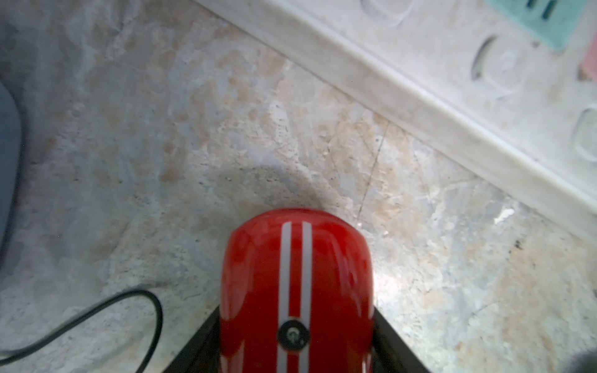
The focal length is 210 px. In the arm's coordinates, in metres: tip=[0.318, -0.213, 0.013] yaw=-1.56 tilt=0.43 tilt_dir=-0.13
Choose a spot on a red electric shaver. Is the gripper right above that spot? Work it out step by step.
Red electric shaver: at (297, 274)
Going straight down, the gripper lands at: (294, 307)
Error right in the picture ≈ -0.001 m
Error up in the picture ≈ 0.027 m
Picture right, in the arm's axes = (cos(yaw), sin(yaw)) = (cos(-1.56), sin(-1.56)) = (0.011, -1.000)
Picture up, in the arm's axes = (-sin(yaw), cos(yaw)) = (1.000, 0.011)
Move = error right × picture right + error up × picture up = -0.001 × (0.011, -1.000) + 0.027 × (1.000, 0.011) = (0.027, 0.001) m
Target = tip + move = (0.318, -0.213) + (0.027, 0.001) = (0.345, -0.212) m
Length of the move = √(0.027² + 0.001²) = 0.027 m
Lined up (within 0.02 m)? 0.027 ≥ 0.02, so no
